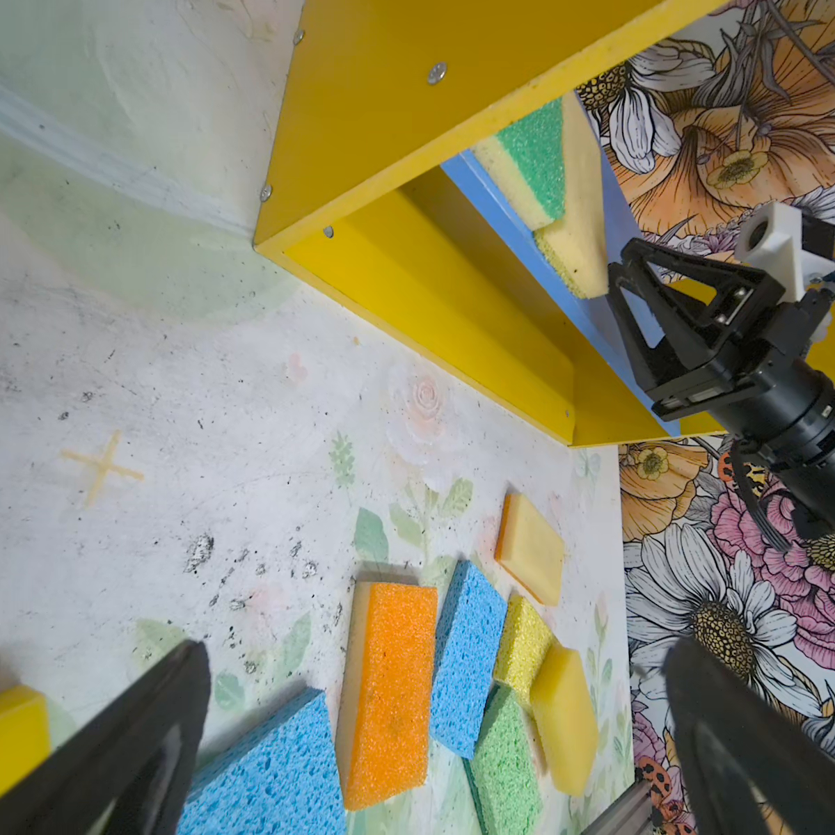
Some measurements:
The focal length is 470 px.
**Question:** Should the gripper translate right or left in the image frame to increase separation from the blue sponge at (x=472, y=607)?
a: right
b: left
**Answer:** b

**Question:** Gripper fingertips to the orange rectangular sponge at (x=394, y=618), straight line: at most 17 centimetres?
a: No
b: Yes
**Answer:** a

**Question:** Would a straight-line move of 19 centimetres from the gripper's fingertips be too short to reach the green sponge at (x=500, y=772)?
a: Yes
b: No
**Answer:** a

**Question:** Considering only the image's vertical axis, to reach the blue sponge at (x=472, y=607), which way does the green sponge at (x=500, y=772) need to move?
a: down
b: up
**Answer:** b

